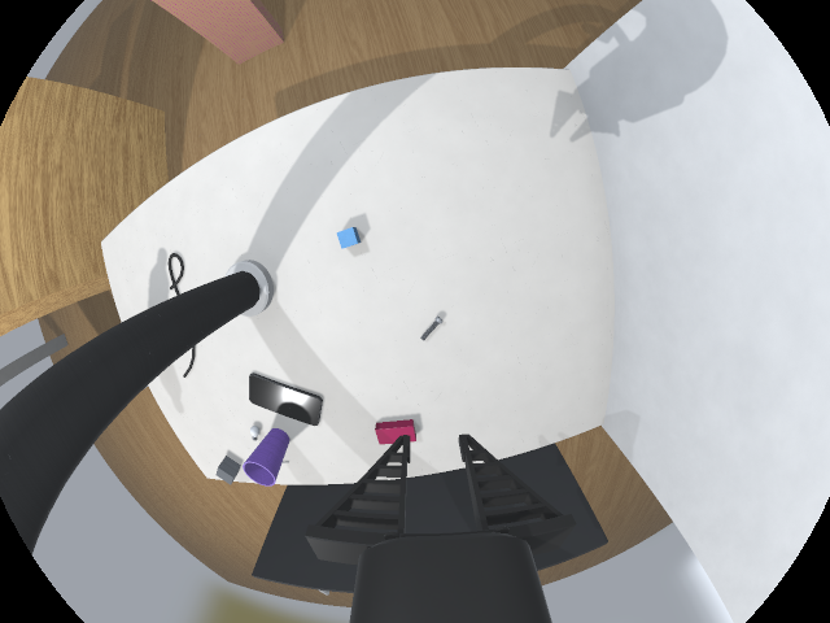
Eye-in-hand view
fingers closest to the spot at pixel <343, 134> or the block at <348, 238> = the block at <348, 238>
the phone left-right relation to gripper = left
wrist-cam vertical offset from the gripper's centerline to the cup = 25.8 cm down
the block at <394, 430> from gripper fingertips = 35.6 cm
the phone distance along gripper axis = 28.3 cm
fingertips nearer the bolt or the spot at pixel <516, 152> = the bolt
TCP lateral offset to the cup = 27.0 cm left
